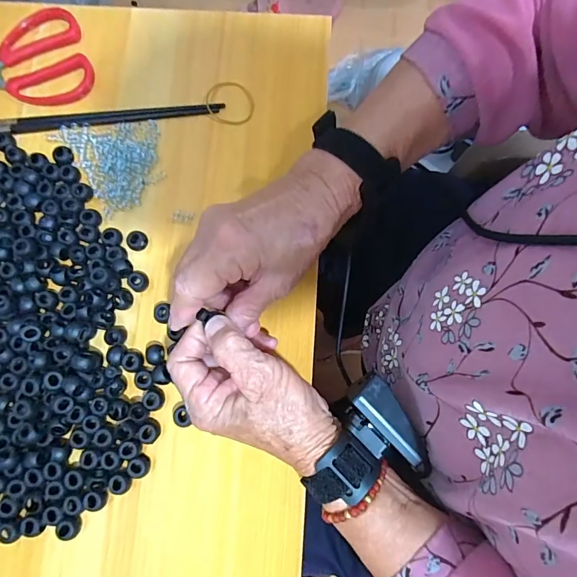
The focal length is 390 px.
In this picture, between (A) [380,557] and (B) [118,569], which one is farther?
(B) [118,569]

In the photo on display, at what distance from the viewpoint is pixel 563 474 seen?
6.85 inches

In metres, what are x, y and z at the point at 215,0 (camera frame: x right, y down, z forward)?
(-0.197, -0.782, 1.108)

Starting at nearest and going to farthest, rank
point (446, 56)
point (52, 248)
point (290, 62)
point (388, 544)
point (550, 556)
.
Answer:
point (550, 556), point (388, 544), point (446, 56), point (52, 248), point (290, 62)

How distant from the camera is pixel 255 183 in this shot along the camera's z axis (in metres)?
0.38

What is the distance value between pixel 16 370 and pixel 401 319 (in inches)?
13.30

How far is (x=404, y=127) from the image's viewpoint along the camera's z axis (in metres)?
0.27

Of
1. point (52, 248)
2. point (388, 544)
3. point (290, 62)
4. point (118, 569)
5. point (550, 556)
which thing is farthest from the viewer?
point (290, 62)

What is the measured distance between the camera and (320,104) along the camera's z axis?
391mm

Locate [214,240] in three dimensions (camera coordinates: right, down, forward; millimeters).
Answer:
(-45, -29, 240)

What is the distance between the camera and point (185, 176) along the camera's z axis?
1.236ft

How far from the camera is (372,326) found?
429 mm

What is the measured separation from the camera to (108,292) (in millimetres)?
344

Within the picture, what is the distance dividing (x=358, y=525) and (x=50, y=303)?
0.31 metres

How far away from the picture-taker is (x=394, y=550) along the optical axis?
231mm

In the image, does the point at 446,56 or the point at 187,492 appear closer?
the point at 446,56

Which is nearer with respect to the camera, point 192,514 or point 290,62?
point 192,514

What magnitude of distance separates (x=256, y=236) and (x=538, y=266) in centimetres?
16.2

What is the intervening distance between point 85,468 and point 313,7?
1.10 m

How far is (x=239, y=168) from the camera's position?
1.245 ft

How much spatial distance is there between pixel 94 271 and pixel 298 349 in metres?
0.18

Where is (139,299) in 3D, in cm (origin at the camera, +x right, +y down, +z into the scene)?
(-13.4, 1.1, 35.3)

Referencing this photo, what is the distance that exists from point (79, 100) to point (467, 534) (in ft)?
1.65
